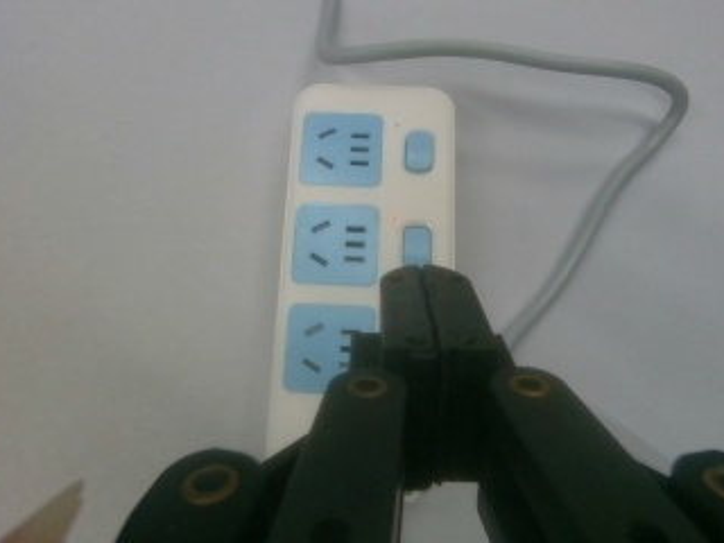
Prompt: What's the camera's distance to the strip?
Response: 20.6cm

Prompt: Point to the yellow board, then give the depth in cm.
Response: Yellow board not found

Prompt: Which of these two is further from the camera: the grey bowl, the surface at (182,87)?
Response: Grey bowl not visible

